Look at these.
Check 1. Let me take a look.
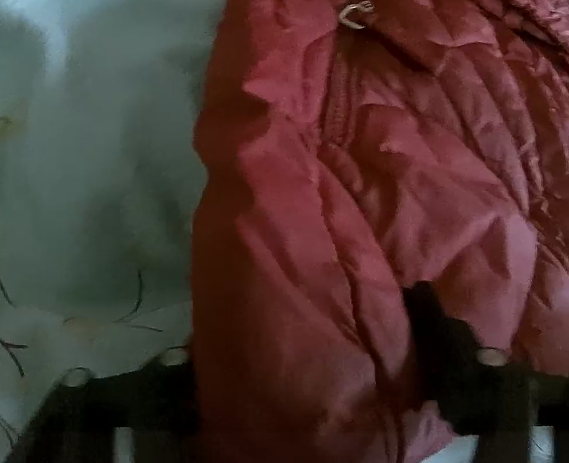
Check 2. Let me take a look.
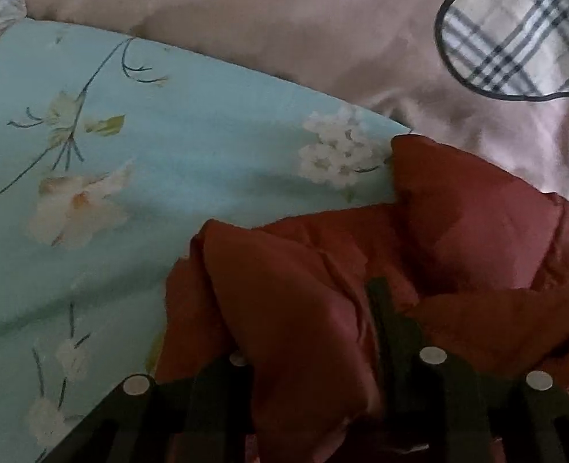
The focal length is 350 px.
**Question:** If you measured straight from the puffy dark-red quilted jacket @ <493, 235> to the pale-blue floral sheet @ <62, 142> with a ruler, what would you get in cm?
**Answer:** 28.8 cm

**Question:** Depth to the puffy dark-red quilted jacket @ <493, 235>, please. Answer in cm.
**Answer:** 19.3 cm

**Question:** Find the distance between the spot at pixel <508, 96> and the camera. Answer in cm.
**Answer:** 22.6 cm

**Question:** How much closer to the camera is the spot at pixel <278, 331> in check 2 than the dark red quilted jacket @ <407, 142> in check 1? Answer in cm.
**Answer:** 6.3 cm

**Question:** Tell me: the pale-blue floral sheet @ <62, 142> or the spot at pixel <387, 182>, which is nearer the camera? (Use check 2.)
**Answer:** The pale-blue floral sheet @ <62, 142>

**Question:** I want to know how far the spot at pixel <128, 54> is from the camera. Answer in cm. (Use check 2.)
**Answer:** 23.0 cm

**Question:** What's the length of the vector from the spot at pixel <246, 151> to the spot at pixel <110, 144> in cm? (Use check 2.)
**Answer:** 9.4 cm

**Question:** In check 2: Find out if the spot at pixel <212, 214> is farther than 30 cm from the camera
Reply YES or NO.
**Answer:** NO

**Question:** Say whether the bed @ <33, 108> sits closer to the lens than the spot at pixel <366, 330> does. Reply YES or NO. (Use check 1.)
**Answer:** NO

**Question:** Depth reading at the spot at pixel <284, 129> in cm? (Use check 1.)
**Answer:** 10.8 cm

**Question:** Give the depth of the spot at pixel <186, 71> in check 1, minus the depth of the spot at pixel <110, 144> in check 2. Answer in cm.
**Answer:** -4.8 cm

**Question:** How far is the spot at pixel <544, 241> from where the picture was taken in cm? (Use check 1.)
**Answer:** 18.2 cm

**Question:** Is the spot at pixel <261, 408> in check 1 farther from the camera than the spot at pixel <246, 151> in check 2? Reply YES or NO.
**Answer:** NO

